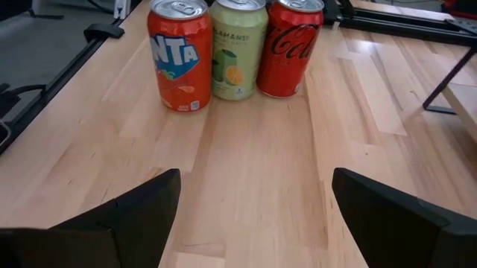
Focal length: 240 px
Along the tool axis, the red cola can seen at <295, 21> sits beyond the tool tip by 19.4 cm.
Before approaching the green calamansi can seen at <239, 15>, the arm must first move 0.8 cm to the left and 8.5 cm up.
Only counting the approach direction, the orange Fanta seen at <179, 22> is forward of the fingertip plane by 15.1 cm.
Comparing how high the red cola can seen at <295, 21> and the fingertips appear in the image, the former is higher.
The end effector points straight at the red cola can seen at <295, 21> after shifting 5.3 cm to the right and 8.1 cm up.
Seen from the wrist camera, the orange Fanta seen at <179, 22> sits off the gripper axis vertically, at 7.6 cm up.
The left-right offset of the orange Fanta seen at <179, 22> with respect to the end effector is 6.4 cm to the left.
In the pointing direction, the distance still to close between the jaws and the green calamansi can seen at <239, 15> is 18.0 cm.
